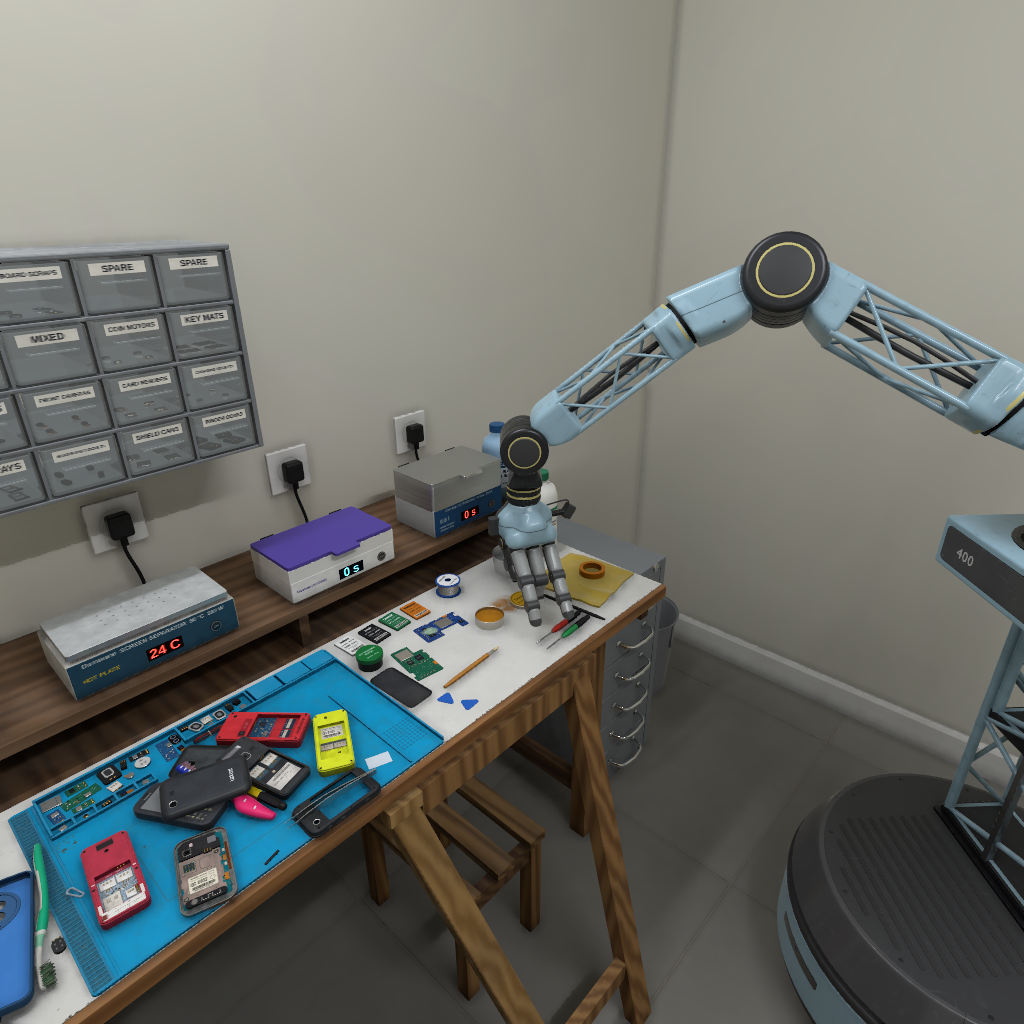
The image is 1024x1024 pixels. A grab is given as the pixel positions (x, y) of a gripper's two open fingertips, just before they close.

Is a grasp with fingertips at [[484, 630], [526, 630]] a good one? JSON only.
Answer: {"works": false, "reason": "finger_hits_object"}

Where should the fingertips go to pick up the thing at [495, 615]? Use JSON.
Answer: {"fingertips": [[468, 620], [509, 619]]}

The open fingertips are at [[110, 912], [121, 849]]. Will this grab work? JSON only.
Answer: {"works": false, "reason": "too_narrow"}

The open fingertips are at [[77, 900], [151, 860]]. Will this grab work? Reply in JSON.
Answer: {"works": true}

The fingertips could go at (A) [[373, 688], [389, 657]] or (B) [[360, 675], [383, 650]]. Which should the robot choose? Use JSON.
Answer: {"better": "B", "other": "slips"}

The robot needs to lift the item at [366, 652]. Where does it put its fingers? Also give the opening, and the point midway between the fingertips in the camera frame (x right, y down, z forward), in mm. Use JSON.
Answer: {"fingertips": [[350, 665], [389, 659]], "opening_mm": 62, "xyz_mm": [-230, 243, 1085]}

